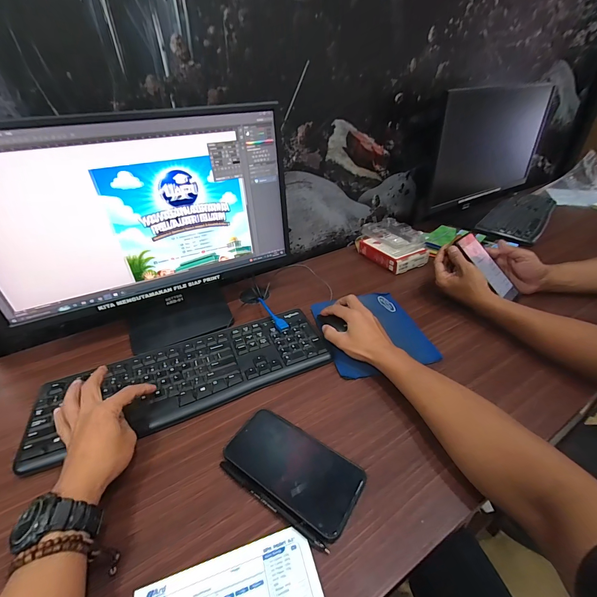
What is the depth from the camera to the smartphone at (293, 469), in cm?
36.0
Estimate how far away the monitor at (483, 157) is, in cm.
94.7
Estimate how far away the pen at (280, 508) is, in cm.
33.0
